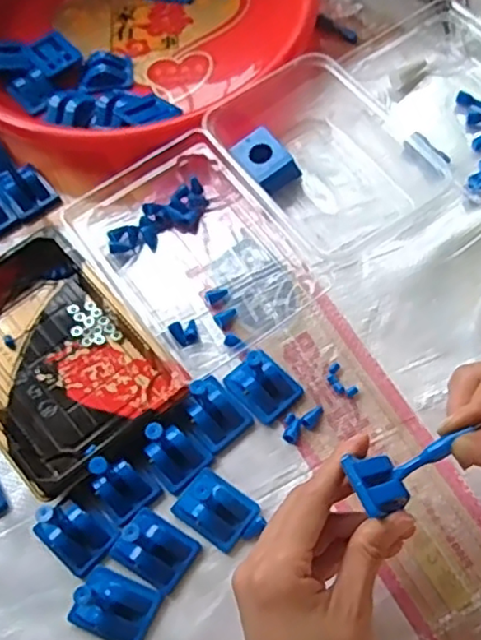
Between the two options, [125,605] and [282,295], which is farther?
[282,295]

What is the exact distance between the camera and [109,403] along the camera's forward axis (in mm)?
424

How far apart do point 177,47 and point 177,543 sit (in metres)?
0.42

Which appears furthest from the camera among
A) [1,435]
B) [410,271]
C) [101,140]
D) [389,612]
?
[101,140]

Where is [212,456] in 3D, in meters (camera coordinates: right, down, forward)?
(-0.017, 0.086, 0.397)

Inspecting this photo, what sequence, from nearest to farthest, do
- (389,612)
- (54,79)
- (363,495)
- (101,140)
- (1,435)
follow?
(363,495) < (389,612) < (1,435) < (101,140) < (54,79)

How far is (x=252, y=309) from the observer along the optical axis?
17.63 inches

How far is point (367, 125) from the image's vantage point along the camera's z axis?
524mm

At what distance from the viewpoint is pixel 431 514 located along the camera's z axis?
0.36 metres

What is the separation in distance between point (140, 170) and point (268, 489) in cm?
27.2

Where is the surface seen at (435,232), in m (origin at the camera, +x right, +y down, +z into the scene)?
(0.142, -0.063, 0.461)

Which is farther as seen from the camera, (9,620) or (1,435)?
(1,435)

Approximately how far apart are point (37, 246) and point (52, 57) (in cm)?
20.2

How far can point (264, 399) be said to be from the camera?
1.325ft

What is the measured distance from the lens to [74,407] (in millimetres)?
428

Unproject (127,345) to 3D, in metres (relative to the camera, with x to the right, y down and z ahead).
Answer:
(-0.073, 0.019, 0.443)

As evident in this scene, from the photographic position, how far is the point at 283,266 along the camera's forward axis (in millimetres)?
459

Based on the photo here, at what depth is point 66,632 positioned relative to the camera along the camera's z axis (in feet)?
1.19

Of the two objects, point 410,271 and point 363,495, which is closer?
point 363,495

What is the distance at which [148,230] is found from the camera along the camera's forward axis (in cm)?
49.3

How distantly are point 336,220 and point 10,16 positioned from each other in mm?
385

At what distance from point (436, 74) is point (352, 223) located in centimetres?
16.5

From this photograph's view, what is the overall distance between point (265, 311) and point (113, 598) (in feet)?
0.67
